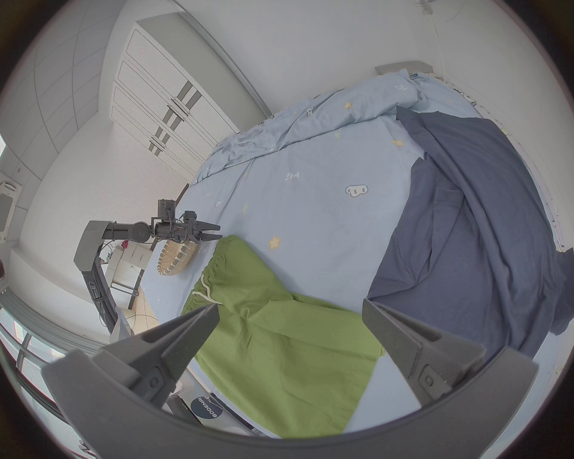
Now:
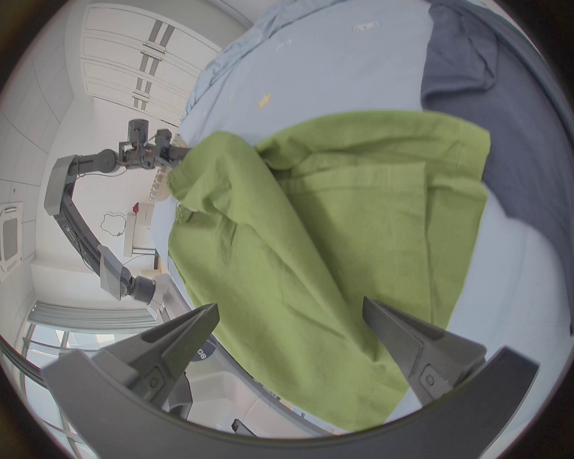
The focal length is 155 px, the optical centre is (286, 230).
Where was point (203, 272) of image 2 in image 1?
[223, 361]
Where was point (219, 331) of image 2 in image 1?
[235, 397]
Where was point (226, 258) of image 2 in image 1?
[243, 356]
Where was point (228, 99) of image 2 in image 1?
[243, 208]
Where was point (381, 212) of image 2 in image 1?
[333, 353]
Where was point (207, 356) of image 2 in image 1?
[216, 415]
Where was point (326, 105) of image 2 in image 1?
[316, 275]
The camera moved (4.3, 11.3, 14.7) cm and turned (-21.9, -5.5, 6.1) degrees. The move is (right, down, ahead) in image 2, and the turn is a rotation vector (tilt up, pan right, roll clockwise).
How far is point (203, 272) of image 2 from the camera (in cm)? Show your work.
Same point in image 1: (223, 361)
Lens distortion: too large to triangulate
Depth by eye ~ 21.2 cm
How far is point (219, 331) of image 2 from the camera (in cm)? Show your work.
Same point in image 1: (235, 397)
Lens distortion: too large to triangulate
Depth by eye ~ 16.4 cm
